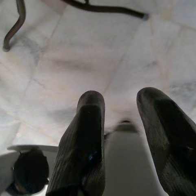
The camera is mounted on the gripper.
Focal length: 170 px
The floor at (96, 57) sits 668 mm from the camera.
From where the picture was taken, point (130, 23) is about 649 mm away.
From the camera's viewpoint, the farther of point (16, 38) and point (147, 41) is point (16, 38).
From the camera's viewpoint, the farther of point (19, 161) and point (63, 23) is point (63, 23).
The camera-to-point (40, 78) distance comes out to 720 mm.
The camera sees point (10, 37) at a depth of 726 mm.
